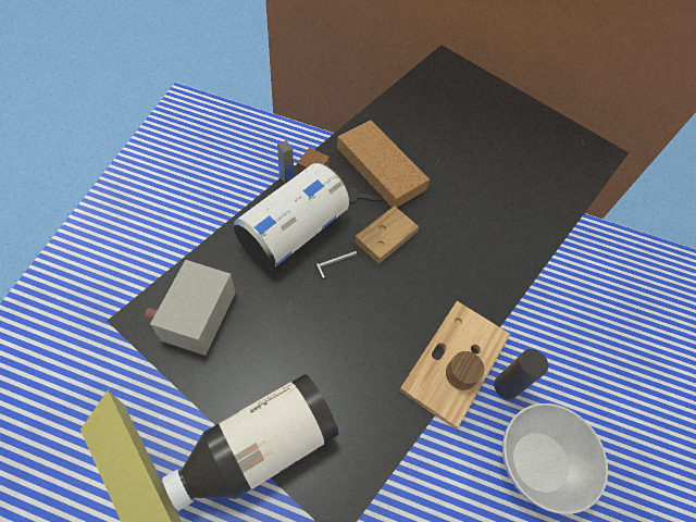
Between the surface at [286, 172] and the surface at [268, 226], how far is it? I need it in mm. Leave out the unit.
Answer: 117
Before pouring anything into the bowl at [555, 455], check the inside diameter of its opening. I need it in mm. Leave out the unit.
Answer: 91
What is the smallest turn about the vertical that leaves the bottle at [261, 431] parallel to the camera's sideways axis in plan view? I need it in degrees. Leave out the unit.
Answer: 32
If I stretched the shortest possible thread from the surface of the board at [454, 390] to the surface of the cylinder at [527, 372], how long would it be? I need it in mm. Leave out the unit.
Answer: 9
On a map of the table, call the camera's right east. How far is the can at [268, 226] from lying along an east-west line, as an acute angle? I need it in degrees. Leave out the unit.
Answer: 46
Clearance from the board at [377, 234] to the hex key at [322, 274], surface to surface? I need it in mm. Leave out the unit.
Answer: 9
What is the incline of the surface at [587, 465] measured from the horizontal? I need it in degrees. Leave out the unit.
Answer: 57
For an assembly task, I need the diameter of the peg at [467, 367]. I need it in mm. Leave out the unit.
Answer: 33
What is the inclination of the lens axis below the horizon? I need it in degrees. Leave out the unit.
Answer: 60
